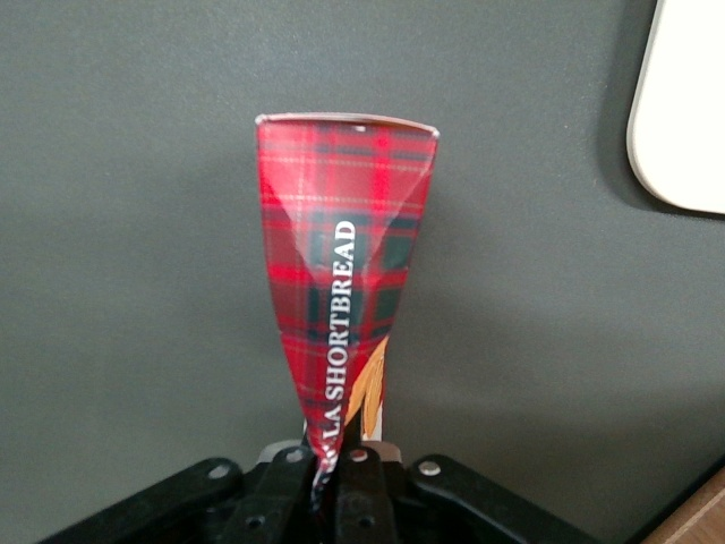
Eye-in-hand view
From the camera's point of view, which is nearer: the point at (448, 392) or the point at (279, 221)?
the point at (279, 221)
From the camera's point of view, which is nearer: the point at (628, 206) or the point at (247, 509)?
the point at (247, 509)
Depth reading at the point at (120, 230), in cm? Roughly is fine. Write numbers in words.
twenty centimetres
